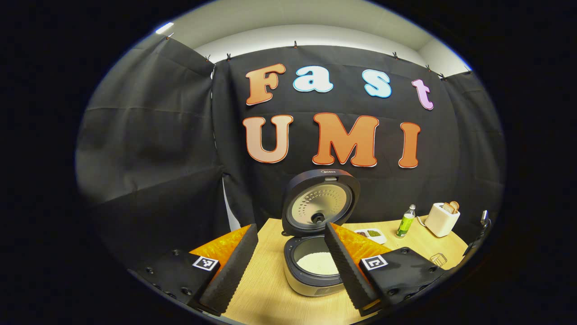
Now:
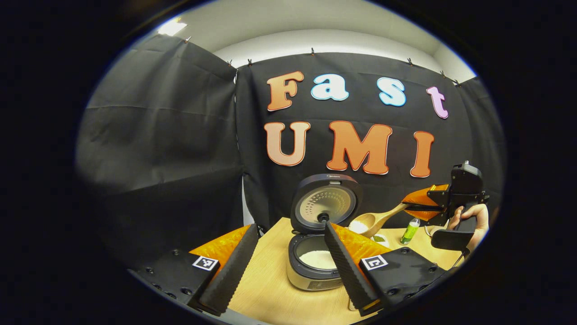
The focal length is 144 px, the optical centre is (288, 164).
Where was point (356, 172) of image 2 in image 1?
[344, 166]
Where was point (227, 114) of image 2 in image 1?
[203, 111]
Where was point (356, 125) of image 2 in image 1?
[342, 117]
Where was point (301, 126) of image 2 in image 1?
[283, 119]
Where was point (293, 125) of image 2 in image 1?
[274, 119]
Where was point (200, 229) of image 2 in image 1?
[185, 238]
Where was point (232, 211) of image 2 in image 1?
[215, 216]
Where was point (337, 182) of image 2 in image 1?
[333, 178]
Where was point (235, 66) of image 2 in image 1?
[213, 61]
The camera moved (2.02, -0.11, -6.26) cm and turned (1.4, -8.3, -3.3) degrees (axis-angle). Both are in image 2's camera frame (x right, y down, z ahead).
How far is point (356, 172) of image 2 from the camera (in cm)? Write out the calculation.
In image 1: (344, 166)
Lens distortion: too large to triangulate
Estimated depth ≈ 76.9 cm
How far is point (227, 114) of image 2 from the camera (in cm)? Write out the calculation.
In image 1: (203, 111)
Lens distortion: too large to triangulate
Estimated depth ≈ 96.5 cm
